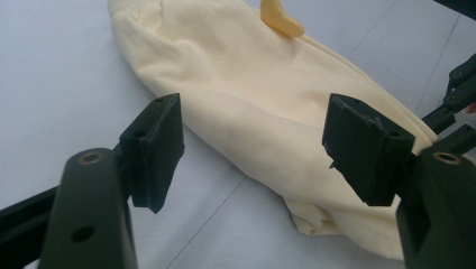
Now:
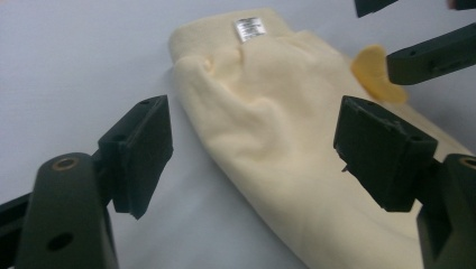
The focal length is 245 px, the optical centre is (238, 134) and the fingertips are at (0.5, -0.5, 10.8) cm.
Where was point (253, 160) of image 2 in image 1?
[174, 80]
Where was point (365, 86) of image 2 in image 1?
[271, 26]
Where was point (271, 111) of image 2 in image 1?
[190, 48]
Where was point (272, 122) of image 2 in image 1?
[192, 56]
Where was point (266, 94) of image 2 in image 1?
[186, 37]
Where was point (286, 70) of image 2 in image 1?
[198, 15]
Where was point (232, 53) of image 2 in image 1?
[155, 6]
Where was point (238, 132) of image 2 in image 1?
[163, 62]
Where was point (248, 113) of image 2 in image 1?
[171, 49]
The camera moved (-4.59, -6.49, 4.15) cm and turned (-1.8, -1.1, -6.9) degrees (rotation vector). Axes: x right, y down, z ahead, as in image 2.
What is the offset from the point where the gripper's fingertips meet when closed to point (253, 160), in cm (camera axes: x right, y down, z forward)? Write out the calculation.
Match in image 1: (174, 80)
Lens distortion: small
Corrected for the turn = (174, 80) rotated by (1.8, 1.1, 6.9) degrees = (186, 65)
Parallax in y = 65 - 160 = -95 px
Pixels from centre = 65 - 134 = -69 px
Depth = (focal length * move down - pixels from centre * move ahead) / parallax = (245 * (-6.49) - (-69) * 4.15) / (-95) = (-1590.05 - (-286.35)) / (-95) = -1303.7 / (-95) = 13.7 cm
Right of the camera = (x - centre x) * depth / focal length = (253 - 238) * 13.7 / 245 = 0.8 cm
Down from the camera = (y - centre y) * depth / focal length = (160 - 134) * 13.7 / 245 = 1.5 cm
From the fingertips = (right, down, depth) - fingertips = (0.8, 1.5, 13.7) - (0.5, -0.5, 10.8) = (0.3, 2.0, 2.9) cm
Between the fingers? no
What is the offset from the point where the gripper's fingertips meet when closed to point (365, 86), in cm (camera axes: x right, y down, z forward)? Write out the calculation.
Match in image 1: (271, 26)
Lens distortion: small
Corrected for the turn = (271, 26) rotated by (1.8, 1.1, 6.9) degrees = (290, 21)
Parallax in x = 290 - 365 = -75 px
Pixels from centre = 290 - 238 = 52 px
Depth = (focal length * move right - pixels from centre * move ahead) / parallax = (245 * (-4.59) - 52 * 4.15) / (-75) = (-1124.55 - 215.8) / (-75) = -1340.35 / (-75) = 17.9 cm
Right of the camera = (x - centre x) * depth / focal length = (365 - 238) * 17.9 / 245 = 9.3 cm
Down from the camera = (y - centre y) * depth / focal length = (86 - 134) * 17.9 / 245 = -3.5 cm
From the fingertips = (right, down, depth) - fingertips = (9.3, -3.5, 17.9) - (0.5, -0.5, 10.8) = (8.8, -3.0, 7.1) cm
Between the fingers? no
